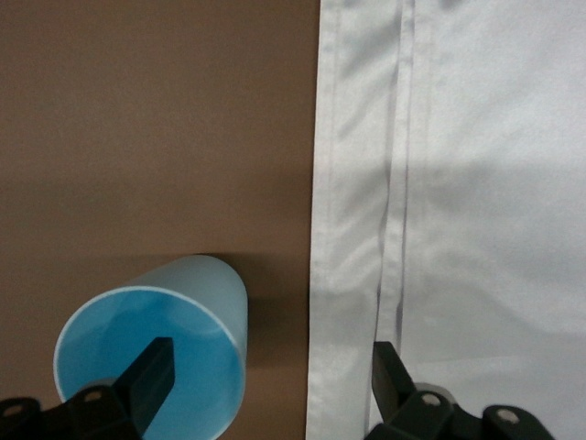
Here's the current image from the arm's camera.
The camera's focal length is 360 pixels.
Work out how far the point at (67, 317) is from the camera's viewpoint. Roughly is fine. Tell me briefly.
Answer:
Estimated at 224 mm.
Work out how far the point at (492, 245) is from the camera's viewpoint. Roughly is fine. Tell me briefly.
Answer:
Estimated at 214 mm.
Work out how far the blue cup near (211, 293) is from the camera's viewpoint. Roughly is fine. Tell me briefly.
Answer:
Estimated at 157 mm.
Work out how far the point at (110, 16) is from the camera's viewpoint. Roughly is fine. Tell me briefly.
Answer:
Estimated at 193 mm.
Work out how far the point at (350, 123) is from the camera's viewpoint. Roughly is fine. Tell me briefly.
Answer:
Estimated at 202 mm.
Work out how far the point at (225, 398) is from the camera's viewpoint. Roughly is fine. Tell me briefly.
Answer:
Estimated at 162 mm.
